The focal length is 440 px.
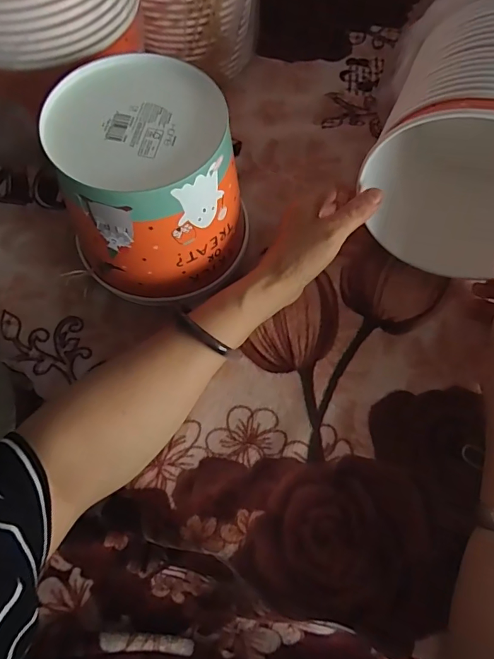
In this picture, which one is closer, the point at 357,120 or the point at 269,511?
the point at 269,511

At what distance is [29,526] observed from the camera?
0.274 m

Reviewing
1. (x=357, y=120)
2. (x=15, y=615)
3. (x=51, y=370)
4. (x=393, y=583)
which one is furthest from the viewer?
(x=357, y=120)

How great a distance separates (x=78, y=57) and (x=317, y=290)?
0.901 ft

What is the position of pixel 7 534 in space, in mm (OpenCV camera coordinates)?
(-136, 116, 260)

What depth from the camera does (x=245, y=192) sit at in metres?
0.455

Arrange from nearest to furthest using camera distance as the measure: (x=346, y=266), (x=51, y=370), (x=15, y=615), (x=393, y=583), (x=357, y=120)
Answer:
(x=15, y=615)
(x=393, y=583)
(x=51, y=370)
(x=346, y=266)
(x=357, y=120)

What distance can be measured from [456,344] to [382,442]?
11.5 cm

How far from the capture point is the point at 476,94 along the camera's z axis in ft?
0.948

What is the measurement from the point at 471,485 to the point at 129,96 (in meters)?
0.395

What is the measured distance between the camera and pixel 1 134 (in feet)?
1.217

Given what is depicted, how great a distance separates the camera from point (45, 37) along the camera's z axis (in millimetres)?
310

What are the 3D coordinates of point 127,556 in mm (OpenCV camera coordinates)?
(-122, 231, 467)

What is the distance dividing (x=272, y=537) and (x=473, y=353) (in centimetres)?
23.3

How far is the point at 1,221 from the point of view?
440mm

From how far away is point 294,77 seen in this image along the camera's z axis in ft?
1.699

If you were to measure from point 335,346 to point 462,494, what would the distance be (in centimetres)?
15.1

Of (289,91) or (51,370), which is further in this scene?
(289,91)

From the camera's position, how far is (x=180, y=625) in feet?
1.520

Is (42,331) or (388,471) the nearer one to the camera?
(388,471)

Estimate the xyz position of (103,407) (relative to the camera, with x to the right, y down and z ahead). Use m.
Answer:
(-0.099, 0.053, 0.312)

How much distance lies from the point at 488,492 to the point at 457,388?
0.279 feet

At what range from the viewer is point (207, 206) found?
1.067 feet
